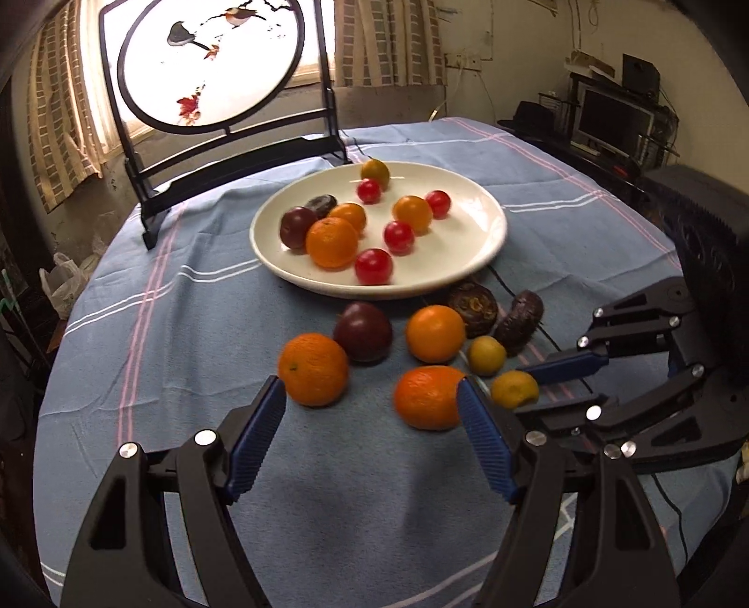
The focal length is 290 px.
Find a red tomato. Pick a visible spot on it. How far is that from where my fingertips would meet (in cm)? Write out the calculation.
Where the fingertips would meet: pixel (369, 382), depth ≈ 13.1 cm
Red tomato: pixel (373, 267), depth ≈ 21.2 cm
Ahead = object depth - fingertip depth = 21.2 - 13.1 = 8.1 cm
Right of the fingertips ≈ 0.2 cm
Down from the fingertips ≈ -6.5 cm
Straight-line distance = sqrt(ahead^2 + right^2 + down^2) = sqrt(8.1^2 + 0.2^2 + (-6.5)^2) = 10.4 cm
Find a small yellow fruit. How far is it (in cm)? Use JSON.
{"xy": [487, 355], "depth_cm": 16.8}
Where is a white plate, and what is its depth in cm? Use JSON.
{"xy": [458, 243], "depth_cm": 26.8}
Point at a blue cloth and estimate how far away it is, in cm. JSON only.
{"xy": [363, 510], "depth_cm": 12.6}
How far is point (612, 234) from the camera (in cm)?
28.5
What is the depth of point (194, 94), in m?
0.280
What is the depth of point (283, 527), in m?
0.117
